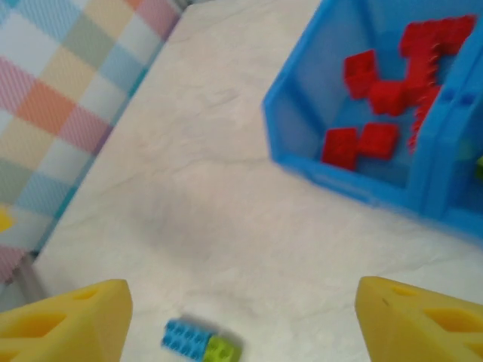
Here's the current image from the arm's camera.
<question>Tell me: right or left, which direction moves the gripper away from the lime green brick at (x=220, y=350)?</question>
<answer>Right.</answer>
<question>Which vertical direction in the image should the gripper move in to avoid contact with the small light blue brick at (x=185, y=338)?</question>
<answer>Up.</answer>
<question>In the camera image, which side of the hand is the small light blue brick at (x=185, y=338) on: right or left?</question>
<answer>Left.</answer>
